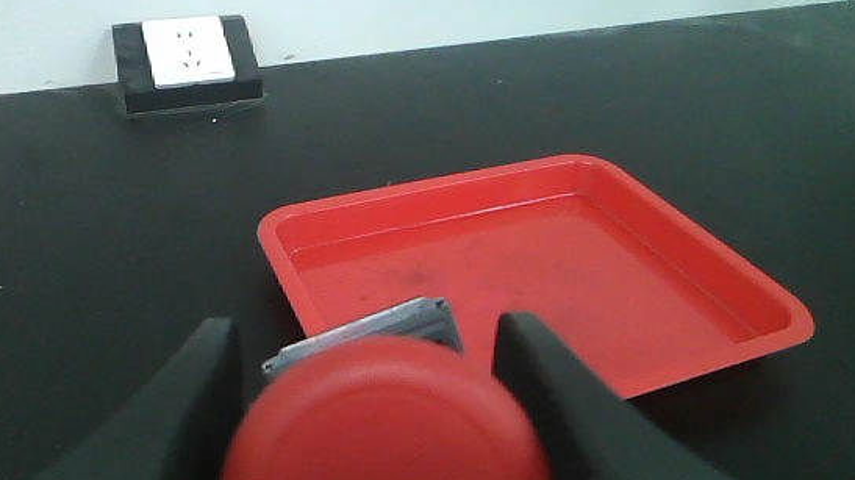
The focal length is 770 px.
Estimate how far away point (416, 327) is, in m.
0.435
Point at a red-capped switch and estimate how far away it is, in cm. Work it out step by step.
Location: (386, 476)
Endpoints: (233, 441), (538, 441)
Span in the image = 538 - 233 = 305 px
Real span ≈ 3.4 cm
Distance from the camera = focal length × real span / span in the image = 770 × 3.4 / 305 = 8.6 cm
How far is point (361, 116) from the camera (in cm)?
83.9
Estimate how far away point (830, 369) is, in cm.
52.9
